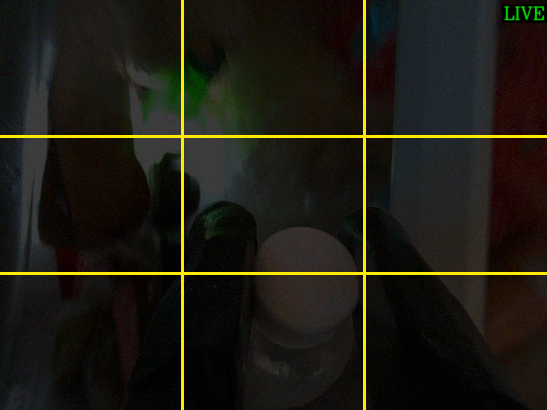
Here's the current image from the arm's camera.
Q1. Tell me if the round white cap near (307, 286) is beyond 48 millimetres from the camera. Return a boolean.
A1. True

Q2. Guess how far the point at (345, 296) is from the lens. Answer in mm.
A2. 78 millimetres.

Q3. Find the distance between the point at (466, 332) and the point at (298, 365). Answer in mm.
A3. 51 millimetres.

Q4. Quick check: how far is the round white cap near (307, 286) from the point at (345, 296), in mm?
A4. 9 millimetres.

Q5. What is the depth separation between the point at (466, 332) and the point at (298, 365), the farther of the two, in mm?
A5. 38 millimetres.

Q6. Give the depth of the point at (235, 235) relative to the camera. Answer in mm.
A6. 80 millimetres.

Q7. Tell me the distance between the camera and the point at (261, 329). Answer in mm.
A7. 83 millimetres.

